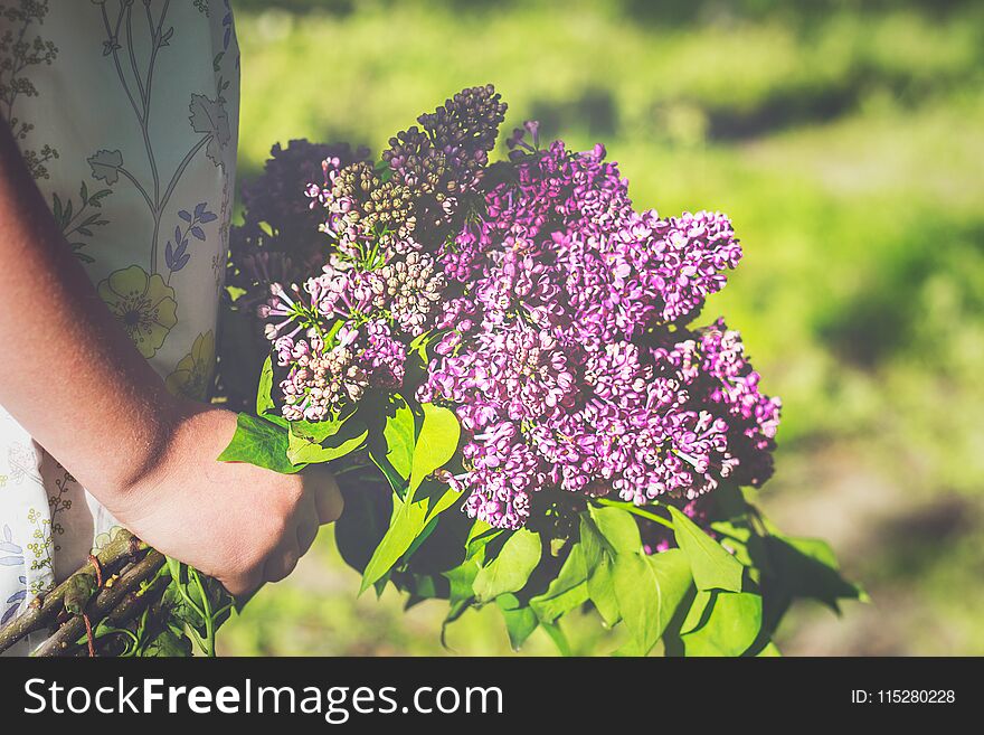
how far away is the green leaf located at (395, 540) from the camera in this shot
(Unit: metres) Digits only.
0.950
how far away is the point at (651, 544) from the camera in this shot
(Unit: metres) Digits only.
1.007
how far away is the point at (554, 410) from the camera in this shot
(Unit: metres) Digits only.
0.906
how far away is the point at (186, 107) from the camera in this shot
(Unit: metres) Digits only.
0.913
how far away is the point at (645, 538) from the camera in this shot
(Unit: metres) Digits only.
1.005
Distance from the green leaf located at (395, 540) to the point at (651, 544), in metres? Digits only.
0.189
